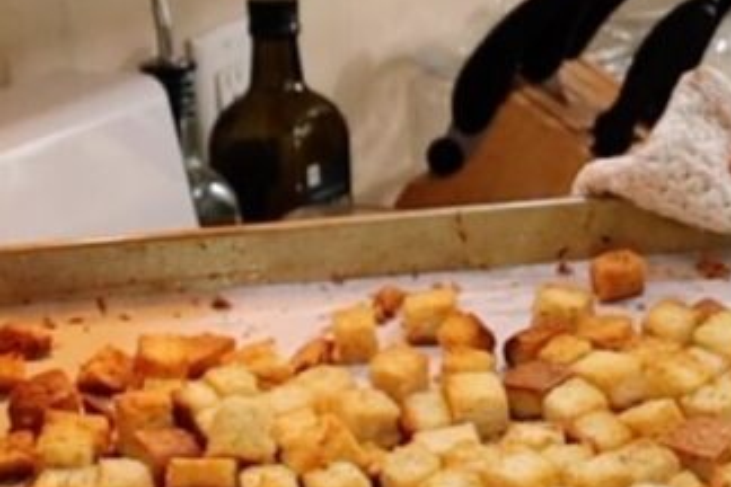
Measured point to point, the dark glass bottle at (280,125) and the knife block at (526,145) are 20 cm apart.
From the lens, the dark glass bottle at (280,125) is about 223 cm away.
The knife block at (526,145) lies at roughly 232 cm from the camera.
